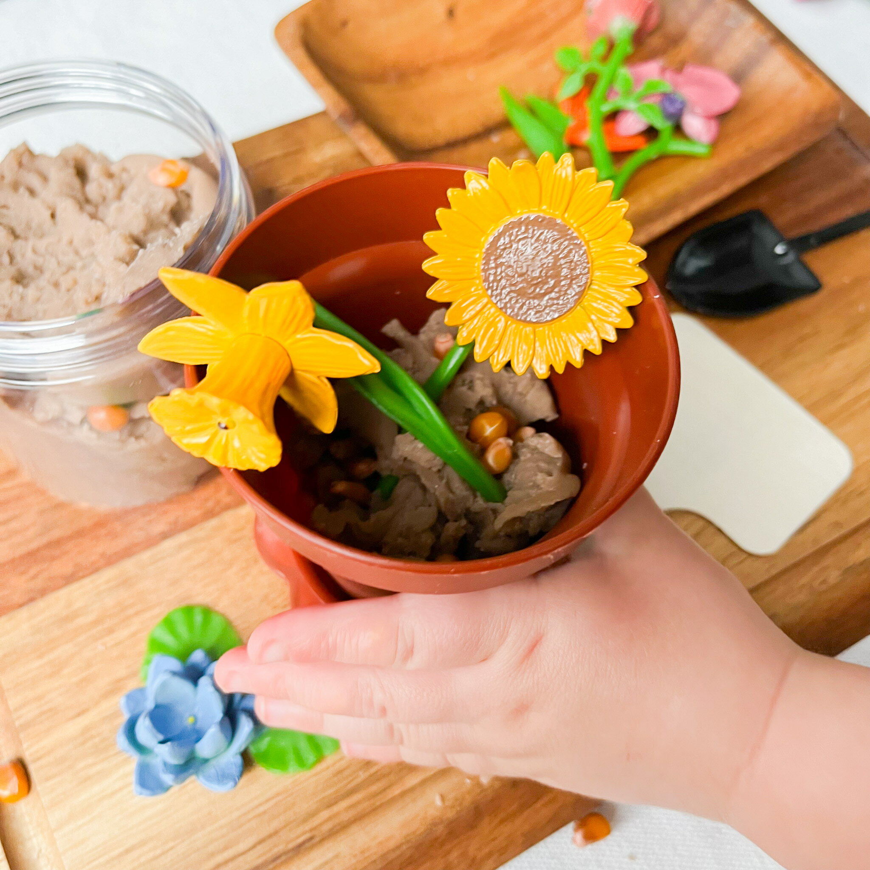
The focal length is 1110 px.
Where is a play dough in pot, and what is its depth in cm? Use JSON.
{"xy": [427, 478], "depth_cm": 21.5}
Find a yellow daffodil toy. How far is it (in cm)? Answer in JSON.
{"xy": [247, 366], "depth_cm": 17.8}
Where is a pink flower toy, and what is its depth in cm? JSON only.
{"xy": [683, 99], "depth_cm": 30.0}
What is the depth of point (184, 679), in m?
0.239
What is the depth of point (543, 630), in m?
0.212
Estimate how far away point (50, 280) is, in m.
0.244
